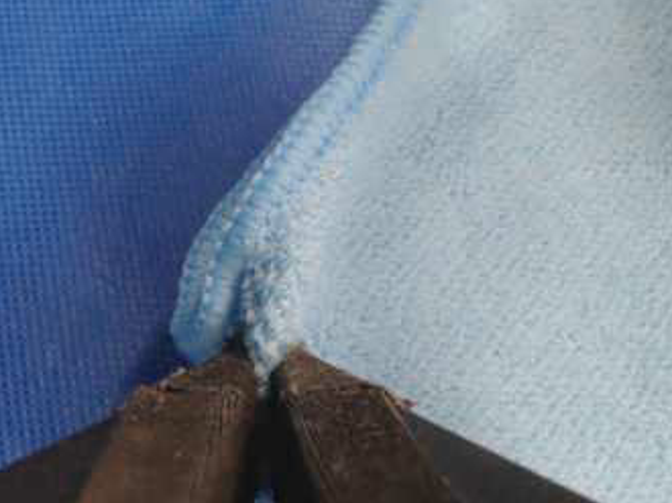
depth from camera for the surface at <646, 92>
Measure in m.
About 0.219 meters from the camera.
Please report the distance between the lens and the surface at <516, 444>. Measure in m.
Roughly 0.122 meters from the viewpoint.
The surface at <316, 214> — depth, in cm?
About 18.8 centimeters from the camera.
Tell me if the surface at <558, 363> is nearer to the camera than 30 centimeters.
yes
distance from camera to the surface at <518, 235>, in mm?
Estimated at 202 millimeters.
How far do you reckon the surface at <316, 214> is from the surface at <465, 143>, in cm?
approx 3.2 centimeters
